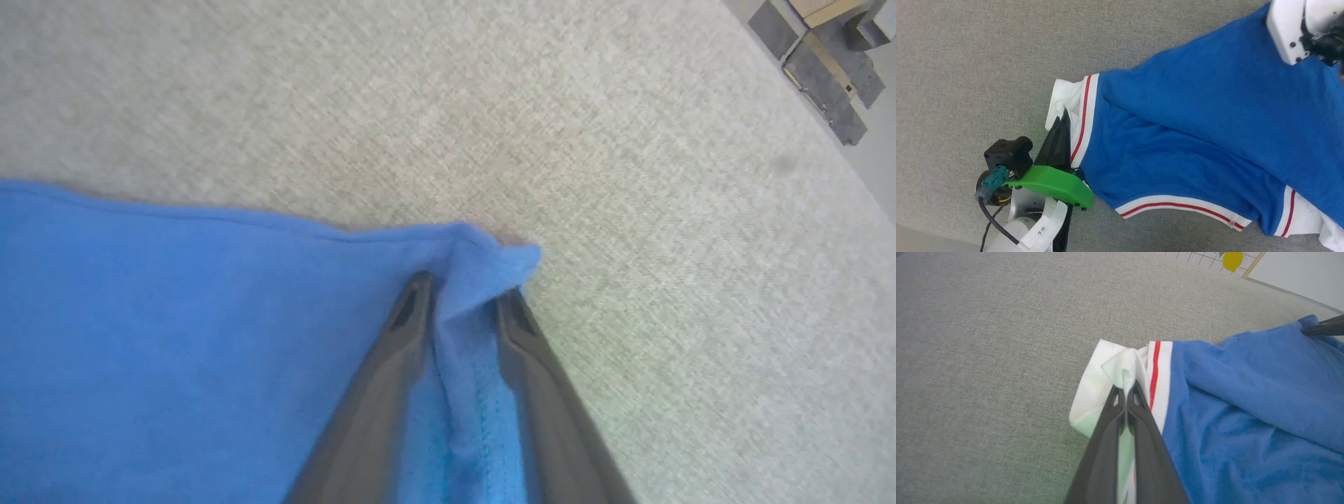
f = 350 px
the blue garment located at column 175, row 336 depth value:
3in.
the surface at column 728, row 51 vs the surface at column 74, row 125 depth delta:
1in.
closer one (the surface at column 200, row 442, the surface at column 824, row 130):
The surface at column 200, row 442.
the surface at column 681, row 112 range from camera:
4in.
